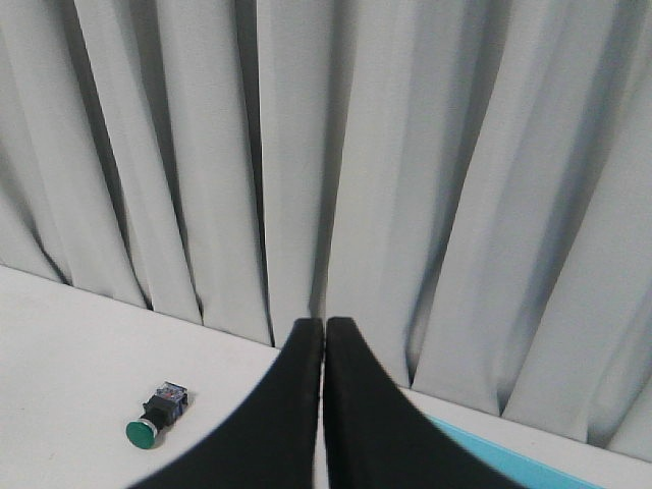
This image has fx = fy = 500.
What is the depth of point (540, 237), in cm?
50.8
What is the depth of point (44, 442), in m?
0.602
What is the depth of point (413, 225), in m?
0.535
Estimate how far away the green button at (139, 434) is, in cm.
60.3
